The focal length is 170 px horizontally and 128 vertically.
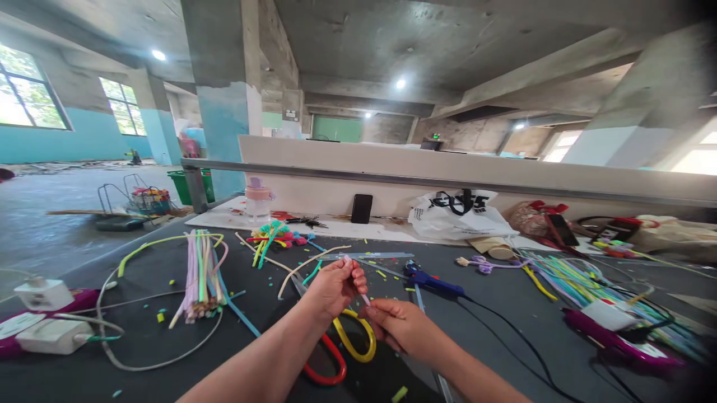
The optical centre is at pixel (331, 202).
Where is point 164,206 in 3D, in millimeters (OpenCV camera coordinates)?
(-2228, 65, 2331)

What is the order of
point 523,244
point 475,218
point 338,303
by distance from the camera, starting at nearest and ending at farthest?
1. point 338,303
2. point 475,218
3. point 523,244

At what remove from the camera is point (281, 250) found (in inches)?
20.25

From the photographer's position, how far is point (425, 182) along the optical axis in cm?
74.7

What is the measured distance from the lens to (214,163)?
0.634 meters

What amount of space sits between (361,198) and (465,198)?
15.44 inches

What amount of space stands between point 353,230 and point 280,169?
42.1 cm

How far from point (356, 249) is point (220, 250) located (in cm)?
38.3

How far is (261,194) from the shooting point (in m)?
0.595

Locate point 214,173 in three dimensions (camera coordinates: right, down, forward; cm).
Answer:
(-162.9, -53.1, 242.5)

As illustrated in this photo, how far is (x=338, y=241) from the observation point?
593 millimetres

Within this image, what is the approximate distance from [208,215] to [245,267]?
421 millimetres

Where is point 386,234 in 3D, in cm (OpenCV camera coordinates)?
(21.4, 16.5, 67.9)

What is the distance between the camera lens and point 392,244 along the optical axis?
2.016ft

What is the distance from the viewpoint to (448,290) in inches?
15.35

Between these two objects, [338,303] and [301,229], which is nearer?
[338,303]

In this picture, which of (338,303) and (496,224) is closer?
(338,303)

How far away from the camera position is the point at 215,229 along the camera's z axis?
0.625 metres

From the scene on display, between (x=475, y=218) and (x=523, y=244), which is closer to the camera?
(x=475, y=218)

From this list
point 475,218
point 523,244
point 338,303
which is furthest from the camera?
point 523,244

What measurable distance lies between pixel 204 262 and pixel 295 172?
46.5cm

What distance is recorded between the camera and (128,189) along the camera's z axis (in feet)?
7.451

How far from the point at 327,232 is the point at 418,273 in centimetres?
32.9
